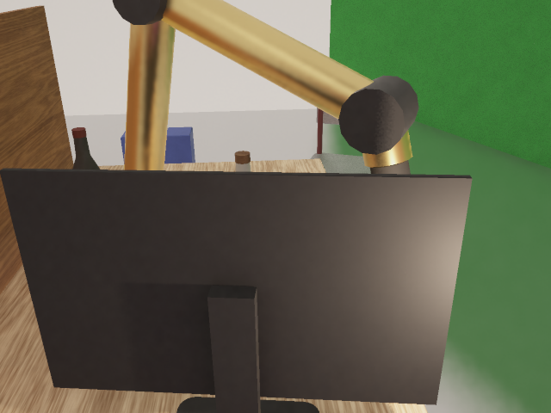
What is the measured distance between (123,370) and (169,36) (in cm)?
50.7

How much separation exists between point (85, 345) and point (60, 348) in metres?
0.036

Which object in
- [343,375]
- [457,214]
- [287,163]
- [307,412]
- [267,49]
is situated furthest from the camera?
[287,163]

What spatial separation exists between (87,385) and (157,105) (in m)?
0.447

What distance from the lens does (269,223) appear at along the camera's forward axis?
58.6 centimetres

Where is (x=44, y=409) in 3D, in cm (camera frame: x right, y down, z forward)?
(-36.3, 32.0, 81.4)

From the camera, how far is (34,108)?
1508 millimetres

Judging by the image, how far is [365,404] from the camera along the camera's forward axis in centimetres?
81.6

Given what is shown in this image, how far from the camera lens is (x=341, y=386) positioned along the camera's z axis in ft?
2.227

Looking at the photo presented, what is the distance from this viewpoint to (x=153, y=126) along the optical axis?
0.884 m

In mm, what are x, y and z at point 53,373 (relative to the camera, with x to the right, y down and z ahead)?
(-302, 228, 706)

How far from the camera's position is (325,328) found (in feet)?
2.103

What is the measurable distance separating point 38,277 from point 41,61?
1150 millimetres

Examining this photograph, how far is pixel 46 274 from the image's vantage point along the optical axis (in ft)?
2.091

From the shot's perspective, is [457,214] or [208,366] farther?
[208,366]

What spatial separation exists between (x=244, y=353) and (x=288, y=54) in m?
0.413

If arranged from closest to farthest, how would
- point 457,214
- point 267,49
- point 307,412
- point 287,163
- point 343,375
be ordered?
point 457,214 → point 343,375 → point 267,49 → point 307,412 → point 287,163

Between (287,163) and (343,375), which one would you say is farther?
(287,163)

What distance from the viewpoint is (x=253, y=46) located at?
29.33 inches

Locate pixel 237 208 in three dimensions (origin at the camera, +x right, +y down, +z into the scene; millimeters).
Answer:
(-43, 2, 581)

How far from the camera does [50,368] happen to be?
70.3 cm

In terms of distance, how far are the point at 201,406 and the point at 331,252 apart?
14.85 inches

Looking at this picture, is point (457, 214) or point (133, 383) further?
point (133, 383)
